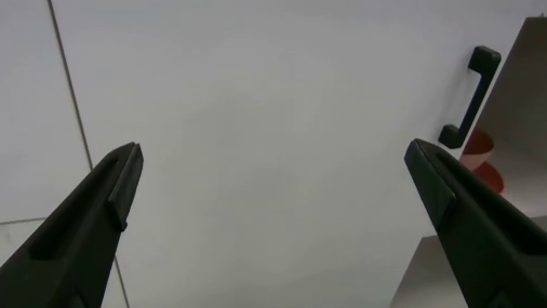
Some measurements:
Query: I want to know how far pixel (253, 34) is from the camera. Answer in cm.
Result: 25.5 cm
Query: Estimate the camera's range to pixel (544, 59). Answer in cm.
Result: 66.8 cm
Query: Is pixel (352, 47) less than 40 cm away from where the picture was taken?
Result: yep
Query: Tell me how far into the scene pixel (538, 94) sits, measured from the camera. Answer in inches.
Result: 26.9 in
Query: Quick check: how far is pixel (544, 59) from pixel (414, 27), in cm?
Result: 53.0 cm
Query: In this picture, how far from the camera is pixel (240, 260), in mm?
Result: 381 mm
